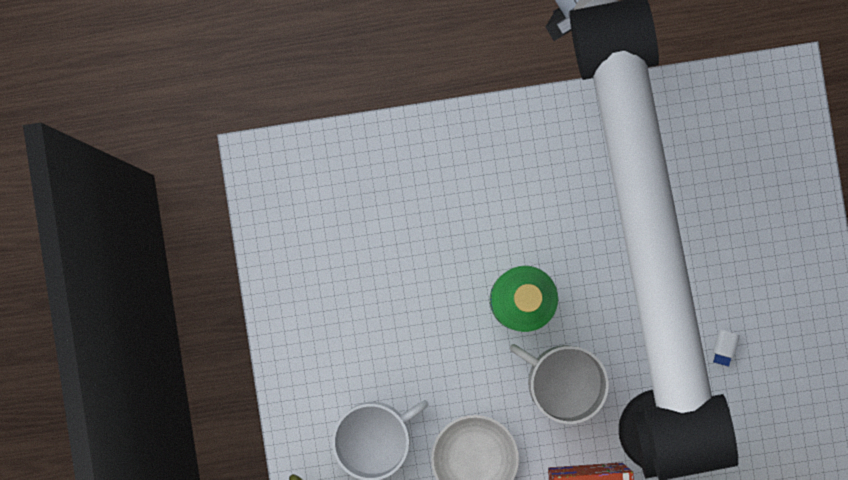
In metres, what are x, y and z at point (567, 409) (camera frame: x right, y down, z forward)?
(0.174, 0.206, 2.854)

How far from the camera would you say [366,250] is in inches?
112.88

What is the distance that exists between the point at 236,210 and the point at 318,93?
64.0 centimetres

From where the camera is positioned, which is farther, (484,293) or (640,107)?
(484,293)

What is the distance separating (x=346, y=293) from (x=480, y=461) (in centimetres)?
26.2

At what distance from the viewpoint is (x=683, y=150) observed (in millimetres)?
2866

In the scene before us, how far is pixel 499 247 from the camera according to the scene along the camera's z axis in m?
2.865

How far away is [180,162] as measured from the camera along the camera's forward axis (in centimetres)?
348.0

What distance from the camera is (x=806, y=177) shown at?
2.863 metres

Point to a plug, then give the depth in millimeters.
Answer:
(725,347), 2840 millimeters

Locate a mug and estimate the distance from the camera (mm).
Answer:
(566, 382), 2855 mm

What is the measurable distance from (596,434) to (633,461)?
61 mm

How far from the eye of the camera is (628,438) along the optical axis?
282.1cm

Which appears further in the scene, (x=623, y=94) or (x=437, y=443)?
(x=437, y=443)

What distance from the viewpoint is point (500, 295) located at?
8.713 feet

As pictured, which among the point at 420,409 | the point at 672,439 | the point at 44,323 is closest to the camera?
the point at 672,439

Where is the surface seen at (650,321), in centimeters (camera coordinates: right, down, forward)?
(23.7, 8.5, 245.3)

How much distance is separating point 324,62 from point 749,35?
24.83 inches

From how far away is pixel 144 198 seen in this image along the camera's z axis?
332.0cm
